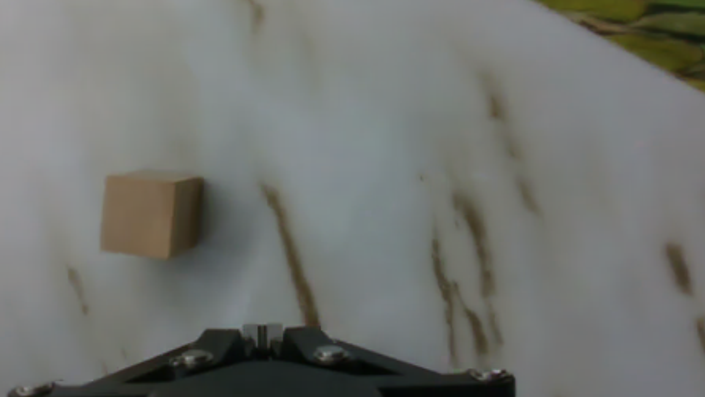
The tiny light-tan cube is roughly 4.0 cm across.
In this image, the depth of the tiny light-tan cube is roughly 27.7 cm.
